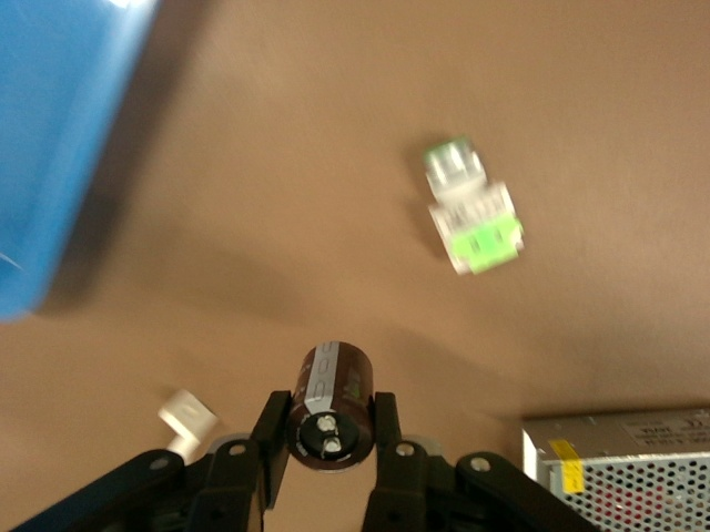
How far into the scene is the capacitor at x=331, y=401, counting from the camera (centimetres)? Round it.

I'd say 14 cm.

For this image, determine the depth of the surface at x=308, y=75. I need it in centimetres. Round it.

It's 22 cm away.

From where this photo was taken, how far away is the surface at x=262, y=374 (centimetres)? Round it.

About 27 cm.

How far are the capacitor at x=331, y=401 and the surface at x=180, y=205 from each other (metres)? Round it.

~0.16 m

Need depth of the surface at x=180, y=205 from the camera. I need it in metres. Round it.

That's 0.24 m.

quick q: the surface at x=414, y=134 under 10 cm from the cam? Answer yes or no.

no

